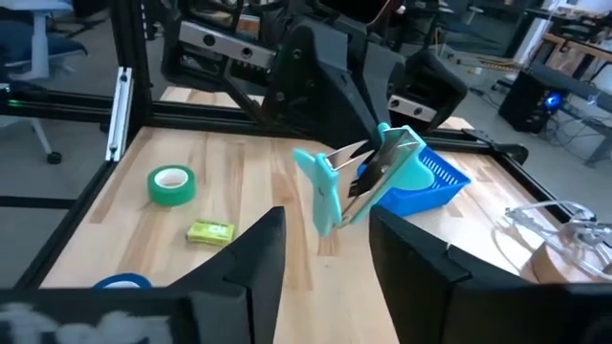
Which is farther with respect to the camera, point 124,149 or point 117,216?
point 124,149

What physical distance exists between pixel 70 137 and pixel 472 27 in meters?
4.62

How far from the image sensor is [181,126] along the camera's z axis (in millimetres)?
564

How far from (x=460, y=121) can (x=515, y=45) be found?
428.0 centimetres

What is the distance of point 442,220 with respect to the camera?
0.48m

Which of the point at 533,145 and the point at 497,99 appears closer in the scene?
the point at 533,145

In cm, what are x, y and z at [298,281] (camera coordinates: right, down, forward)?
(-0.7, 12.4, 35.3)

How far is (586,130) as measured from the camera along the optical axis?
9.554ft

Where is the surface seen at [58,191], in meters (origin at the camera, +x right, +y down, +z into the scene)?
(-1.160, 0.096, 1.457)

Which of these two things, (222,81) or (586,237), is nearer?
(222,81)

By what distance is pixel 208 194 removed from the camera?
0.44 meters

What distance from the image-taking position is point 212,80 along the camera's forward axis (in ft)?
0.59

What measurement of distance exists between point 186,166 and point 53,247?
19.7 cm

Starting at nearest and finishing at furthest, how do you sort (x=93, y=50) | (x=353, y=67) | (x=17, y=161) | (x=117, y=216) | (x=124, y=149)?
1. (x=353, y=67)
2. (x=117, y=216)
3. (x=124, y=149)
4. (x=17, y=161)
5. (x=93, y=50)

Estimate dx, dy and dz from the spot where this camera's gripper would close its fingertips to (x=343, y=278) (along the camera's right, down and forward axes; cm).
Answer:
(3.4, 10.7, 25.5)

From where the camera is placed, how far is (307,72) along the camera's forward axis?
16.1cm

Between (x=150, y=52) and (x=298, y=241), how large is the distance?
378mm

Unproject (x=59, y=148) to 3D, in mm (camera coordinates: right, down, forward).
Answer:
(-1354, -125, 1706)

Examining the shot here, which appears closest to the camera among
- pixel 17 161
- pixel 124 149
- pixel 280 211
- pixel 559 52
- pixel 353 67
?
pixel 280 211

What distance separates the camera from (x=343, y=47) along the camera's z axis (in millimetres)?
157

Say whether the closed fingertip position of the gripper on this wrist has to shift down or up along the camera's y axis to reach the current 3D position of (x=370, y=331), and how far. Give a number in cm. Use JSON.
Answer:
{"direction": "down", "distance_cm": 14.5}

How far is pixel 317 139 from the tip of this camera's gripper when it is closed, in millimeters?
58

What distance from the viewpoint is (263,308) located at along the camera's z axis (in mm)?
70

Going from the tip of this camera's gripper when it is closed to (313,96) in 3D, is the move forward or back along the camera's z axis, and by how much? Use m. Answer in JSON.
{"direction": "forward", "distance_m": 0.053}

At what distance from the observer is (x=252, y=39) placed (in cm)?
17.2

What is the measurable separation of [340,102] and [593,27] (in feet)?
14.69

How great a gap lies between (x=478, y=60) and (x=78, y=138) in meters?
4.65
